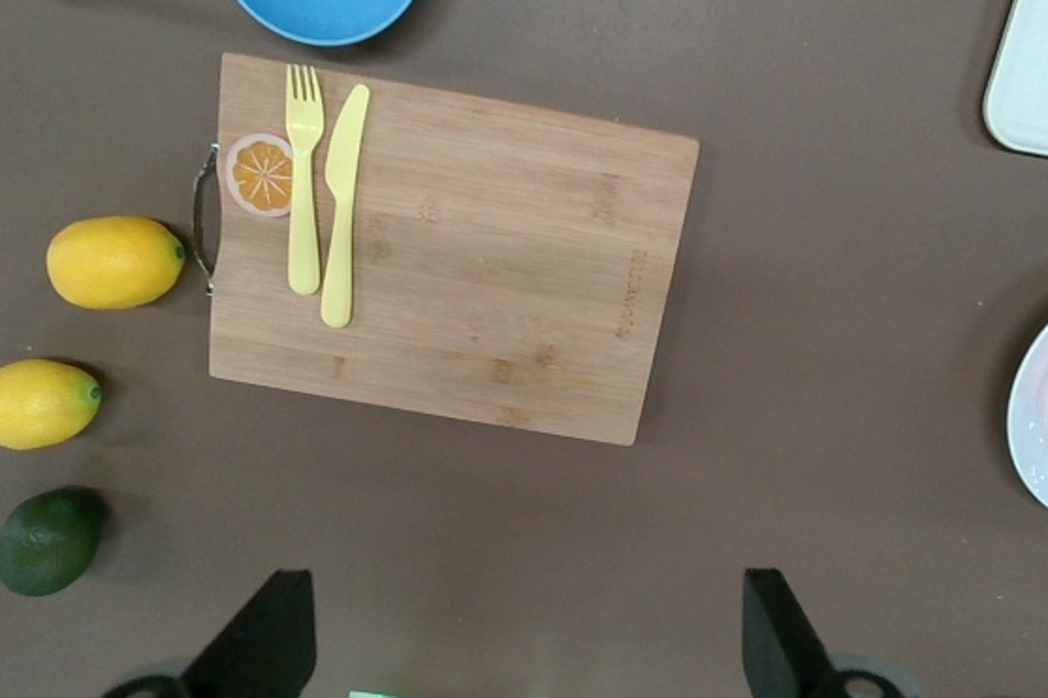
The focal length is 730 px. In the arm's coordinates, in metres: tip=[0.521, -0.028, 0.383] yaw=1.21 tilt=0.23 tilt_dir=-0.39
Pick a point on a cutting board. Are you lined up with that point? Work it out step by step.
Cutting board: at (518, 226)
Spot straight below the gripper: (564, 232)
Gap right in the picture ≈ -0.033 m
Gap up in the picture ≈ 0.005 m
Picture right, in the arm's axes = (cos(yaw), sin(yaw)) = (cos(1.21), sin(1.21)) = (0.353, 0.936)
Picture up, in the arm's axes = (-sin(yaw), cos(yaw)) = (-0.936, 0.353)
Move = gap right × picture right + gap up × picture up = -0.033 × (0.353, 0.936) + 0.005 × (-0.936, 0.353) = (-0.016, -0.029) m
Goal = tip + move = (0.521, -0.028) + (-0.016, -0.029) = (0.505, -0.057) m
Distance to move = √((-0.016)² + (-0.029)²) = 0.033 m
Lined up (within 0.02 m)? 0.033 ≥ 0.02, so no
